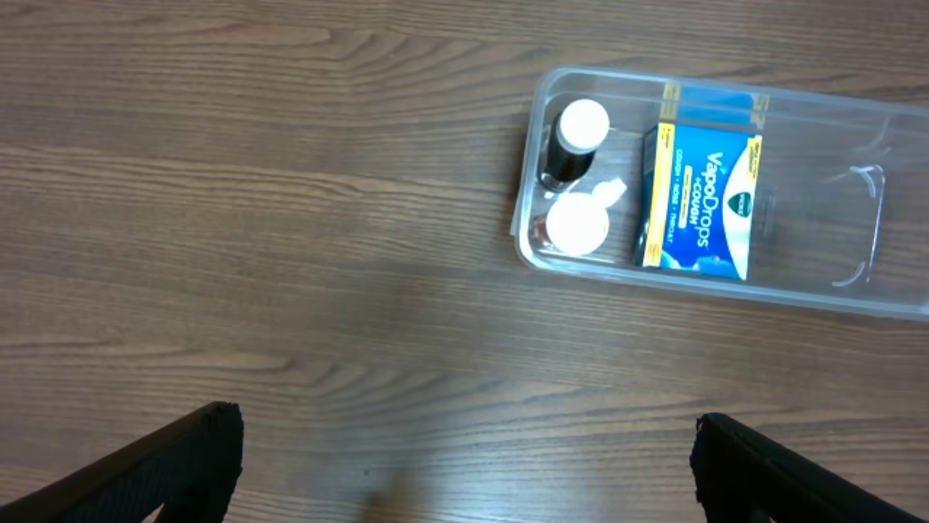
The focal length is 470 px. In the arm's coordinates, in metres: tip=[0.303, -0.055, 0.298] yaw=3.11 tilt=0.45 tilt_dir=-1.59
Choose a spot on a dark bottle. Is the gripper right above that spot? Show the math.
Dark bottle: pixel (582, 122)
Going straight down, the gripper lands at: (466, 298)
Offset right in the picture ≈ 0.069 m
Offset up in the picture ≈ 0.117 m
Picture right, in the arm's axes = (cos(yaw), sin(yaw)) = (cos(3.11), sin(3.11)) = (-1.000, 0.032)
Picture up, in the arm's axes = (-sin(yaw), cos(yaw)) = (-0.032, -1.000)
Move = offset right × picture right + offset up × picture up = 0.069 × (-1.000, 0.032) + 0.117 × (-0.032, -1.000) = (-0.073, -0.115) m
Goal = tip + move = (0.303, -0.055) + (-0.073, -0.115) = (0.230, -0.170) m
Length of the move = √((-0.073)² + (-0.115)²) = 0.136 m
Lined up (within 0.02 m)? 0.136 ≥ 0.02, so no
